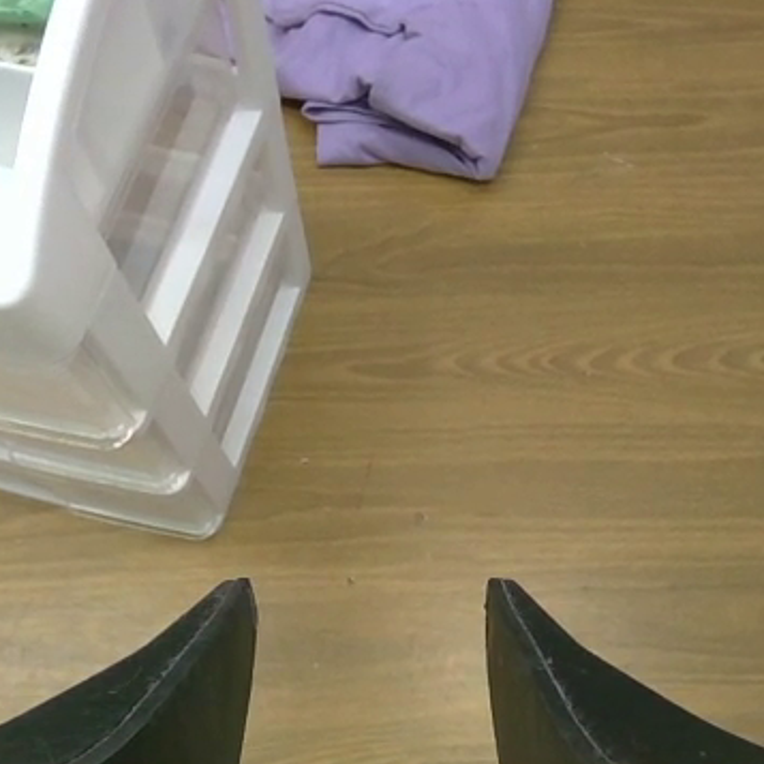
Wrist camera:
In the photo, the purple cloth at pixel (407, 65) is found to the right of the gripper.
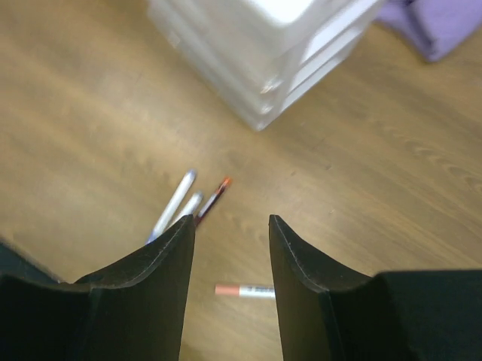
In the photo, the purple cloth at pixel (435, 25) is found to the right of the gripper.
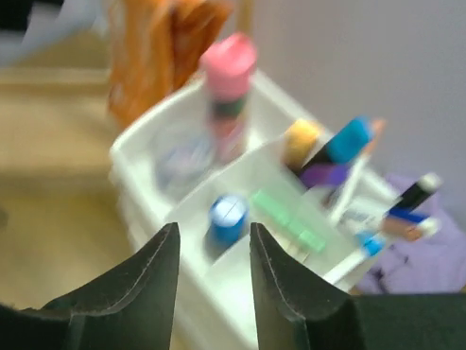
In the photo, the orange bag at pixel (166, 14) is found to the left of the gripper.
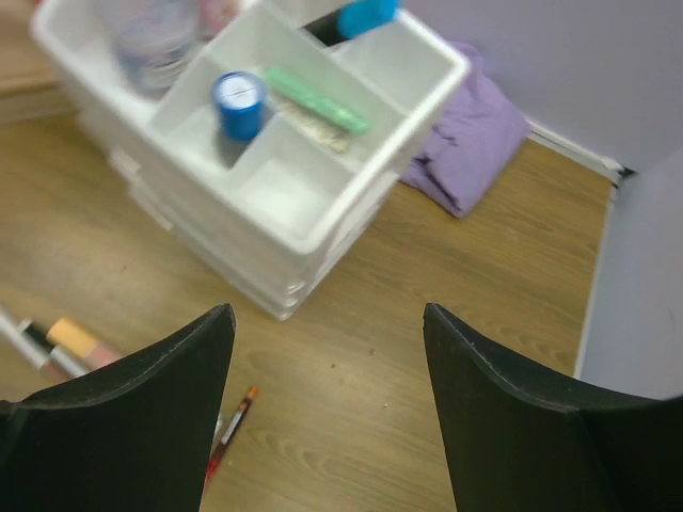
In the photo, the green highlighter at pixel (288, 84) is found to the left of the gripper.
